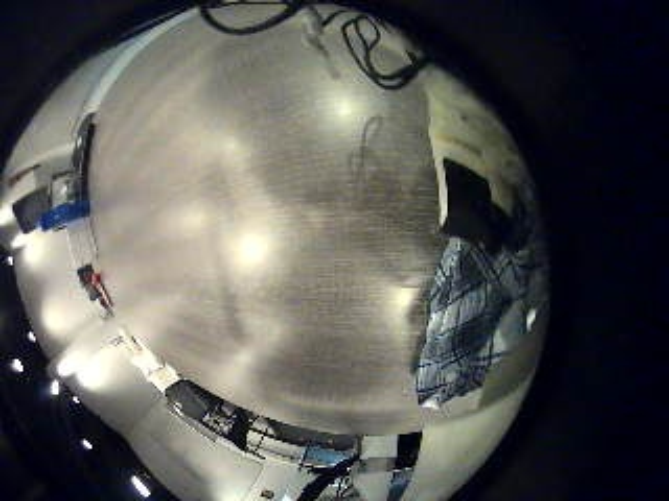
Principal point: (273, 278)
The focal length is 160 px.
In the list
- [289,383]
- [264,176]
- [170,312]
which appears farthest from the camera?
[170,312]

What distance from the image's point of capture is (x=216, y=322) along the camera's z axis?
175 mm

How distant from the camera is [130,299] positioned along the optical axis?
320mm

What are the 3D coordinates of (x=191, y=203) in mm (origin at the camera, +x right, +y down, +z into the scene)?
(-72, -67, 122)

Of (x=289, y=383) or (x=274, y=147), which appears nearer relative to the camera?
(x=274, y=147)

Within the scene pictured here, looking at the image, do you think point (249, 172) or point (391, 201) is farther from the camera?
point (249, 172)

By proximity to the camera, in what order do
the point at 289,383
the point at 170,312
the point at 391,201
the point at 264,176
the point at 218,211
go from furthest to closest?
1. the point at 170,312
2. the point at 289,383
3. the point at 218,211
4. the point at 264,176
5. the point at 391,201

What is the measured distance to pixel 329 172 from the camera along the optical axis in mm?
76

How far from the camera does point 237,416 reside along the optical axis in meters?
1.13

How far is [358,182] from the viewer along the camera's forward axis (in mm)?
72

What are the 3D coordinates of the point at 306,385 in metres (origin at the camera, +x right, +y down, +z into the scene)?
(0.040, 0.127, 0.160)

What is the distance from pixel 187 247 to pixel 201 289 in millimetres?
47

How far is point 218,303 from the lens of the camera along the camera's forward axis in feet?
0.52

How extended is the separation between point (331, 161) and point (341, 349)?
5.47 inches

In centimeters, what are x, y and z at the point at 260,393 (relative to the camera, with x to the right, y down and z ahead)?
(-1.9, 18.7, 21.6)

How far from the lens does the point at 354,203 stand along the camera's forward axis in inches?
3.05

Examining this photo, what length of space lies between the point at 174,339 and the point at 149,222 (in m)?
0.22

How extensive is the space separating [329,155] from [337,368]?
0.17 meters

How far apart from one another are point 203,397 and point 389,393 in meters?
1.46

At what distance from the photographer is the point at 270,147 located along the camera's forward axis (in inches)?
3.18

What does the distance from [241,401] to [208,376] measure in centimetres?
8.9

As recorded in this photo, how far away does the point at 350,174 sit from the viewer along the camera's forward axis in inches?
2.82
